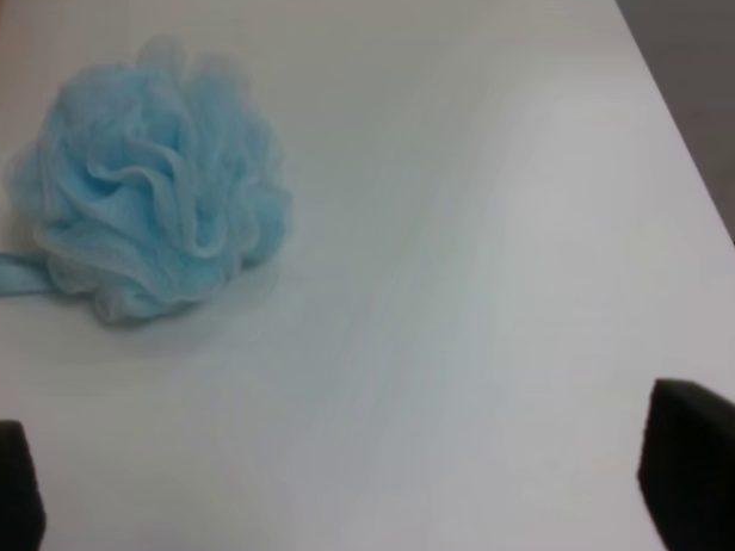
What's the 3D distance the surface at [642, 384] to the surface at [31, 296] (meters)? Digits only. 0.252
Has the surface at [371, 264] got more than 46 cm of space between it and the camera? no
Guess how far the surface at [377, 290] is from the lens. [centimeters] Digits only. 31.8
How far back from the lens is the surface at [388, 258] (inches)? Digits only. 13.0
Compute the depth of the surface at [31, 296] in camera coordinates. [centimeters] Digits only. 29.5
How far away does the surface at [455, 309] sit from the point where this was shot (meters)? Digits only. 0.317
